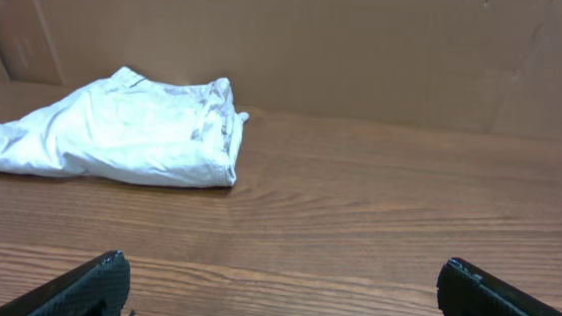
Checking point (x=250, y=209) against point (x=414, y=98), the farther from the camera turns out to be point (x=414, y=98).
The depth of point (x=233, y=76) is 58.9 cm.
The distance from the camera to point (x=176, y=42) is 56.3 cm.
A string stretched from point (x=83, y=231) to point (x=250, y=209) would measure 16.9 cm.
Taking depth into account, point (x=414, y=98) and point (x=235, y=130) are 33.4 cm apart.
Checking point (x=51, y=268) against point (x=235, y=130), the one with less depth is point (x=51, y=268).
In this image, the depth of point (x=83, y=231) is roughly 32.5 cm.
